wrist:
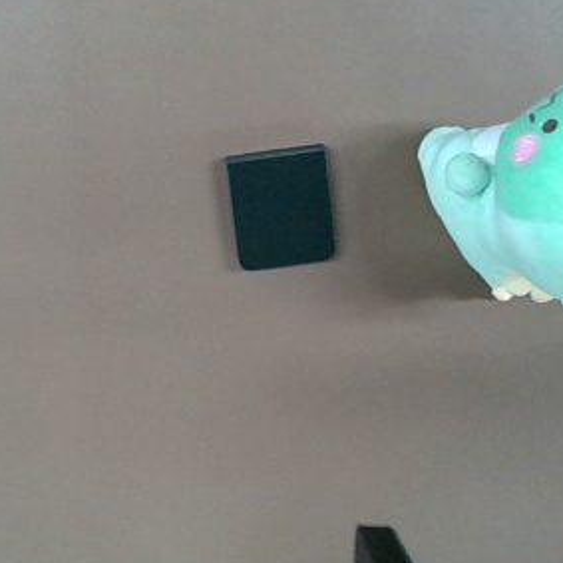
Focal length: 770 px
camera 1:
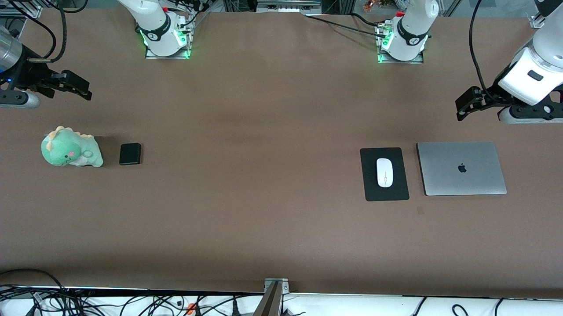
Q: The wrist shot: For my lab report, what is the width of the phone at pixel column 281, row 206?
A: around 7.6 centimeters
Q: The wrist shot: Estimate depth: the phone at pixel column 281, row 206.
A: around 56.4 centimeters
